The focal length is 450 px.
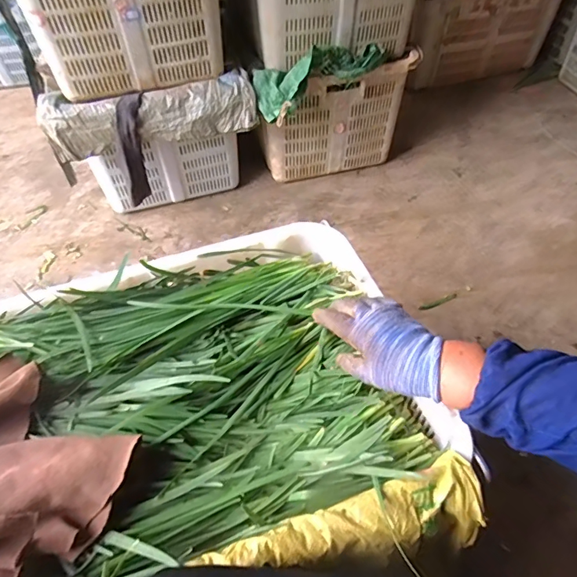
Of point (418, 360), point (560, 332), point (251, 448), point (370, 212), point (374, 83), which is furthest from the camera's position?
point (370, 212)

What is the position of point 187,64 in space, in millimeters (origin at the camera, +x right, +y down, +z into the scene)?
(-250, -554, 1107)

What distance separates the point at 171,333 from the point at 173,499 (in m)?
0.221

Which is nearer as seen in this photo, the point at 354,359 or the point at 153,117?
the point at 354,359

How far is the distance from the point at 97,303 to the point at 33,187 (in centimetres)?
104.4

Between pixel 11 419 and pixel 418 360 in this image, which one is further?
pixel 11 419

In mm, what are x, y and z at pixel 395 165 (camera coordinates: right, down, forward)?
(359, -413, 1504)

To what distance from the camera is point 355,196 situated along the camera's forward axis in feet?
4.620

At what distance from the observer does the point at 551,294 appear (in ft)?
3.713

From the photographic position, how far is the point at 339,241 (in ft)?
2.507

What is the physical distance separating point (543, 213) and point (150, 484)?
1.289 m

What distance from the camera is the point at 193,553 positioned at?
46.7cm

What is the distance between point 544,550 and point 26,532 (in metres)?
0.859

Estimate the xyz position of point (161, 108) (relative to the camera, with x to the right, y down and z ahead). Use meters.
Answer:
(-0.311, -0.440, 1.095)

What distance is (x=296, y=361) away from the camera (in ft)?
2.154

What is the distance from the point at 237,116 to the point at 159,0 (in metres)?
0.293

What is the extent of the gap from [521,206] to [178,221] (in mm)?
1027

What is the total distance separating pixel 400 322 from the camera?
19.33 inches

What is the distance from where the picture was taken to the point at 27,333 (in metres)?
0.639

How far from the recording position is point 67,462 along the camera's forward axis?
0.499 metres

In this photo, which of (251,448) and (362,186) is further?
(362,186)

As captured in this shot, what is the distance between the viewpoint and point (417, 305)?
1124 mm

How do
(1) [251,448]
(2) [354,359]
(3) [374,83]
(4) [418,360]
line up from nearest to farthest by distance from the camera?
(4) [418,360], (2) [354,359], (1) [251,448], (3) [374,83]
